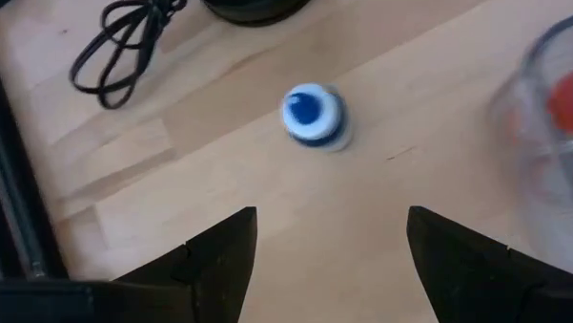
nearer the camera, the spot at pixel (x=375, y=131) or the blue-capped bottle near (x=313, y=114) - The blue-capped bottle near (x=313, y=114)
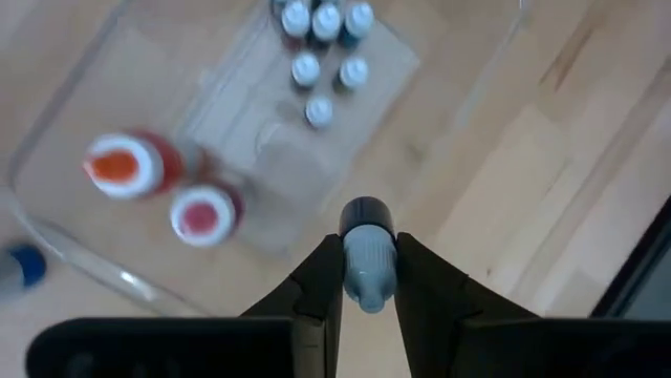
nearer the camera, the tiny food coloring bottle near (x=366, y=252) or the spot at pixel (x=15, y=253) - The tiny food coloring bottle near (x=366, y=252)
